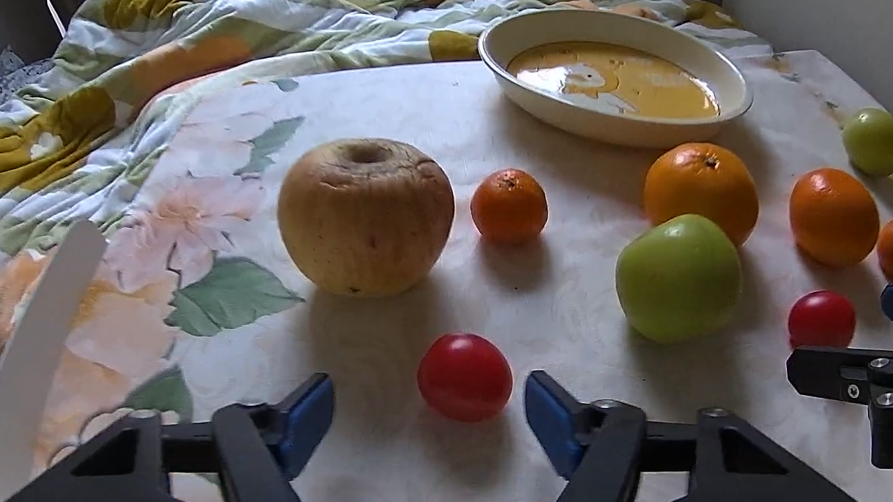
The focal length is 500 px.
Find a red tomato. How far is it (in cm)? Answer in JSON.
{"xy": [463, 377], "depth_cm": 15.9}
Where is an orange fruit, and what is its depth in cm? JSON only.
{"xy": [707, 180], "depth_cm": 19.1}
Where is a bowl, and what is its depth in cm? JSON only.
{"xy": [578, 114], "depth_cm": 25.5}
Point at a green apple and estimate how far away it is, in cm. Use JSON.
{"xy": [681, 272], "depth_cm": 16.3}
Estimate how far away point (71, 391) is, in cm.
18.2
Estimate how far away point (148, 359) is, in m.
0.20
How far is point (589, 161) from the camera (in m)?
0.27
